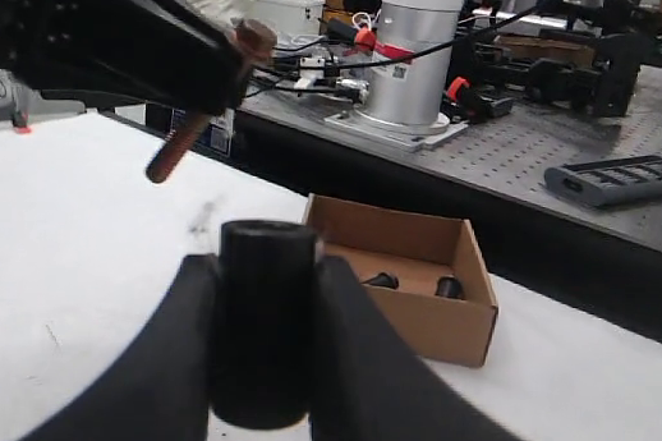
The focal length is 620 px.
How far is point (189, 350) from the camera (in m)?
0.082
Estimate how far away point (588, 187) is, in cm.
64.4
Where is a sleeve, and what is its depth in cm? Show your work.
Position in the image: (263, 340)
Endpoints: (256, 430), (269, 221)
Size in the image = √((269 − 256)² + (430 − 221)²) = 209 px
True size ≈ 3.6 cm
Distance = focal length × true size ÷ size in the image = 620 × 3.6 ÷ 209 = 10.7 cm
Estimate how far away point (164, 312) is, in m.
0.093
